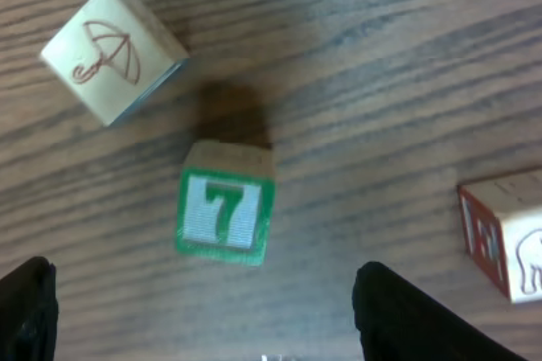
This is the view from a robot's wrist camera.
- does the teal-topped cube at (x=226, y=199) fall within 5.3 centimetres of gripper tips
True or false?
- True
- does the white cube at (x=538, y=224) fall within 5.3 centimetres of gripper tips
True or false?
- False
